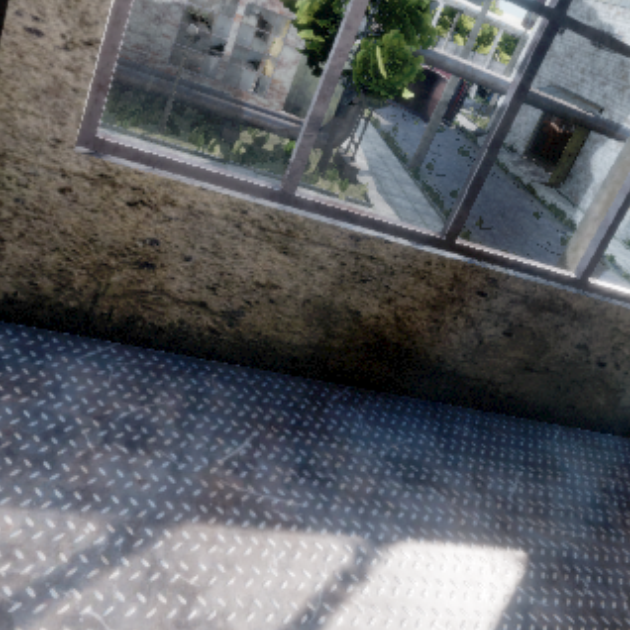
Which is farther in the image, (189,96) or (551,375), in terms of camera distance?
(189,96)

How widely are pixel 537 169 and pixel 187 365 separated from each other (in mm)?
38593

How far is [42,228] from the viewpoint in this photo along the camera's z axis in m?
2.95

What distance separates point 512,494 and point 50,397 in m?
2.26

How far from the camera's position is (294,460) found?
3.07m

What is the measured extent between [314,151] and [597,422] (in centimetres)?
2110

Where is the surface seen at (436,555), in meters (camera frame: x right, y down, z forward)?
(0.54, 1.00, 2.89)

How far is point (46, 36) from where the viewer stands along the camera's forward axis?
2.50 metres

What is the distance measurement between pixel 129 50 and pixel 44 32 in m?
22.0

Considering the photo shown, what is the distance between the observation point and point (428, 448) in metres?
3.48

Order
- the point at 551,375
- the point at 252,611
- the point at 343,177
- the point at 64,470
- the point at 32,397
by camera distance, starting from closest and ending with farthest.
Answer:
the point at 252,611 < the point at 64,470 < the point at 32,397 < the point at 551,375 < the point at 343,177

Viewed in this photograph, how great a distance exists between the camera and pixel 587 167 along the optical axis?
33831 mm

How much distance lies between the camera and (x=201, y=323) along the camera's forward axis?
11.0 ft

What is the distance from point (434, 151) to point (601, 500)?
100ft

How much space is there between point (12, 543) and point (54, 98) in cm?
165

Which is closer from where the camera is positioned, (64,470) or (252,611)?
(252,611)

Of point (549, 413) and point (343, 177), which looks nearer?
point (549, 413)

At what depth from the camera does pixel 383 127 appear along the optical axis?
32712 millimetres

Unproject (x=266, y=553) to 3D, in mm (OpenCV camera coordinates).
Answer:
(-163, 866, 2618)

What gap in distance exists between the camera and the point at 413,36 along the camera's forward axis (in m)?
17.7

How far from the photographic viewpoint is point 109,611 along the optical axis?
2.26 m

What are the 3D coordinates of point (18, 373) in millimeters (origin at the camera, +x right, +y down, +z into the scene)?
(-1243, 211, 2952)

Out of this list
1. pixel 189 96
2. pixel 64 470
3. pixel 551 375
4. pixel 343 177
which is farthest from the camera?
pixel 343 177
